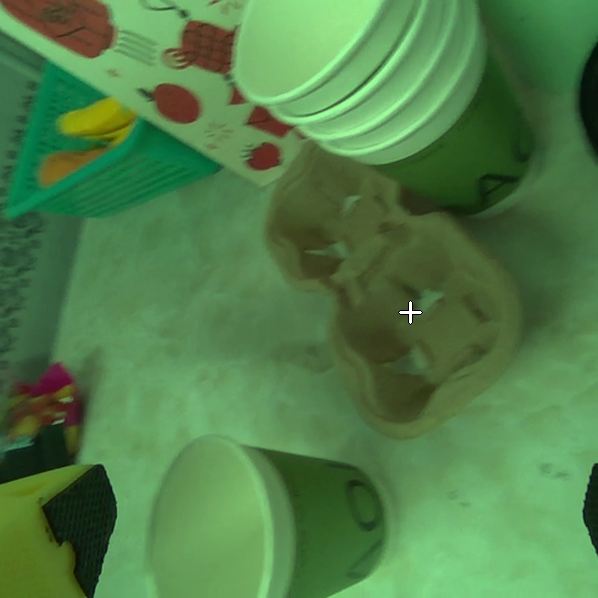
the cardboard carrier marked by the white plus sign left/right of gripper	right
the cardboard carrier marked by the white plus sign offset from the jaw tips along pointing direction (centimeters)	20.1
